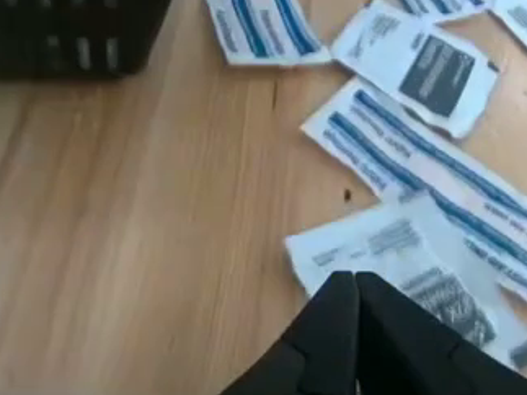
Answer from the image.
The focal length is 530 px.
Find the depth of the small packet seen at column 420, row 62. A rough figure will do.

around 191 mm

The small packet seen at column 420, row 62, relative to the gripper: left side or right side?

right

